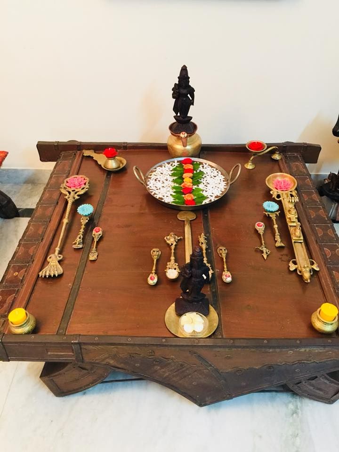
Input: Can you tell if the bronze deity statue at (182,103) is closer to the camera than the second dark bronze statue at (193,286)? Answer yes or no.
Output: no
Input: is the point at (222,128) more distant from the lens than the round brass bowl at (202,160)
Answer yes or no.
Output: yes
Input: Any idea how far the second dark bronze statue at (193,286) is from the ceremonial brass object at (293,225) (centimeters)?
Output: approximately 50 centimeters
Input: So how far away from us is the ceremonial brass object at (293,225) in this picture (centimeters)?
Output: approximately 191 centimeters
Input: How far from the camera would you say the point at (73,319) is (centimeters)?
Output: approximately 168 centimeters
Input: How far into the scene is the point at (43,243), counting from the camera (centimeters)?
Output: approximately 189 centimeters
Input: Measure the straight-line distance from the bronze deity statue at (182,103) to the point at (73,319). (in centimeters)
Output: approximately 91 centimeters
Input: Q: distance between the point at (129,308) and the round brass bowl at (202,160) (centimeters)?
Output: approximately 75 centimeters
